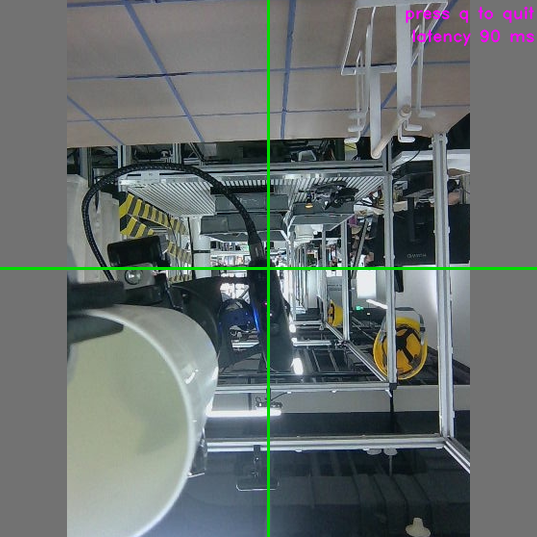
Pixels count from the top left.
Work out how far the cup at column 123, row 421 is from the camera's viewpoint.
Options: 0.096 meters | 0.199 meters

0.199 meters

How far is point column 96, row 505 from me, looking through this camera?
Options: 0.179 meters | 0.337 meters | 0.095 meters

0.179 meters

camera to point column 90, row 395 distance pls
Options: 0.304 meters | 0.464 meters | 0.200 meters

0.200 meters

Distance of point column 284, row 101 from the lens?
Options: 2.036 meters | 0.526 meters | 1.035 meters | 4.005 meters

1.035 meters

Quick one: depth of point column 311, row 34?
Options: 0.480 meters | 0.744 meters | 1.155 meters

0.744 meters

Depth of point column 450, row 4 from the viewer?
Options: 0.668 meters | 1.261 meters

0.668 meters

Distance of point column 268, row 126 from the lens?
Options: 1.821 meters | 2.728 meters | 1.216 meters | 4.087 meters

1.216 meters

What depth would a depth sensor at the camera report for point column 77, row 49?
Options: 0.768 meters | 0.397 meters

0.768 meters

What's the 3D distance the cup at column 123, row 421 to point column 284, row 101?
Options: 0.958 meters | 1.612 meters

0.958 meters

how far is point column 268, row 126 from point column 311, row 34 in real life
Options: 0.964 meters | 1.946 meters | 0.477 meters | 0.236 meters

0.477 meters

